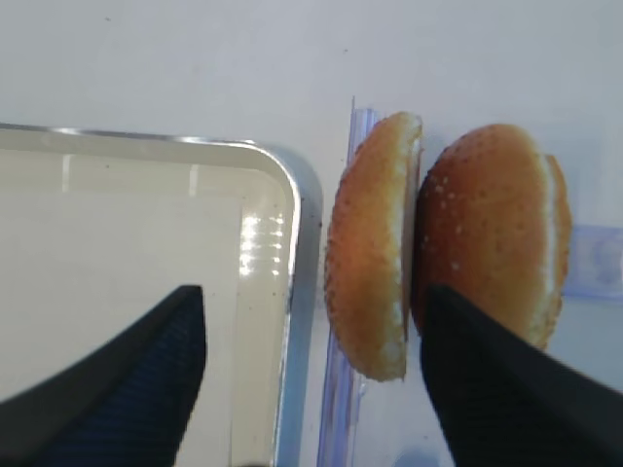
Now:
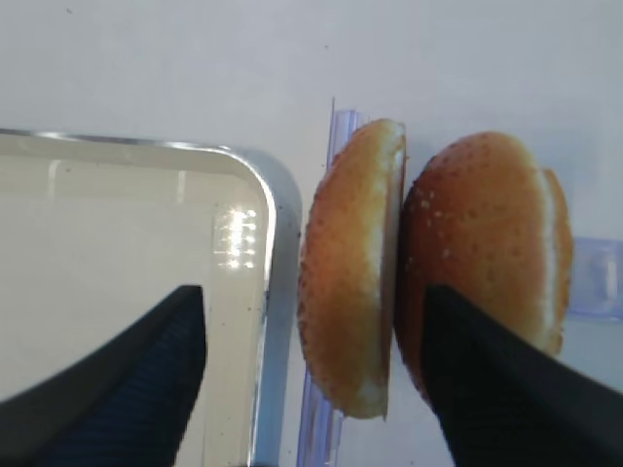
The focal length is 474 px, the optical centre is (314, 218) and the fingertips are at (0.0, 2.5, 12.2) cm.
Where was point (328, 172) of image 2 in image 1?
[352, 161]
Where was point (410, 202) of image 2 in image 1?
[425, 189]
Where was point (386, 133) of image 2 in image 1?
[405, 123]
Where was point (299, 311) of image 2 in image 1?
[327, 284]
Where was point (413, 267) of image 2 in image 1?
[428, 244]
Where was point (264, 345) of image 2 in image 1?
[288, 327]
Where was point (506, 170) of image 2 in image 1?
[512, 156]
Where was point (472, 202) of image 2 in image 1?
[482, 184]
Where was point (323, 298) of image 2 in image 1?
[349, 268]
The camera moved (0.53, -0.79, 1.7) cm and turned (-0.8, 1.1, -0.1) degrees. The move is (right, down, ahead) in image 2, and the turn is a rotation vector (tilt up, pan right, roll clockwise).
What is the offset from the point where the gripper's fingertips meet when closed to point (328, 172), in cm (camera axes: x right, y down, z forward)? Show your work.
In image 1: (352, 161)
Lens distortion: small
With the camera's turn undone = (352, 161) rotated by (0.8, -1.1, 0.1) degrees = (343, 154)
Parallax in y = 154 - 172 = -18 px
Pixels from centre = 154 - 218 = -64 px
Depth = (focal length · move down - pixels from centre · move ahead) / parallax = (474 · (-0.79) - (-64) · 1.7) / (-18) = (-374.46 - (-108.8)) / (-18) = -265.66 / (-18) = 14.8 cm
Right of the camera = (x - centre x) · depth / focal length = (328 - 314) · 14.8 / 474 = 0.4 cm
Down from the camera = (y - centre y) · depth / focal length = (172 - 218) · 14.8 / 474 = -1.4 cm
From the fingertips = (right, down, depth) - fingertips = (0.4, -1.4, 14.8) - (0.0, 2.5, 12.2) = (0.4, -3.9, 2.6) cm
Would closing now pinch that exact spot? no
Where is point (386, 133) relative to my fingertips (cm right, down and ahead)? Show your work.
In image 1: (405, 123)
Lens distortion: small
With the camera's turn undone = (405, 123) rotated by (0.8, -1.1, 0.1) degrees = (396, 117)
Parallax in y = 117 - 133 = -16 px
Pixels from centre = 117 - 218 = -101 px
Depth = (focal length · move down - pixels from centre · move ahead) / parallax = (474 · (-0.79) - (-101) · 1.7) / (-16) = (-374.46 - (-171.7)) / (-16) = -202.76 / (-16) = 12.7 cm
Right of the camera = (x - centre x) · depth / focal length = (386 - 314) · 12.7 / 474 = 1.9 cm
Down from the camera = (y - centre y) · depth / focal length = (133 - 218) · 12.7 / 474 = -2.3 cm
From the fingertips = (right, down, depth) - fingertips = (1.9, -2.3, 12.7) - (0.0, 2.5, 12.2) = (1.9, -4.8, 0.5) cm
Would closing now pinch that exact spot? no
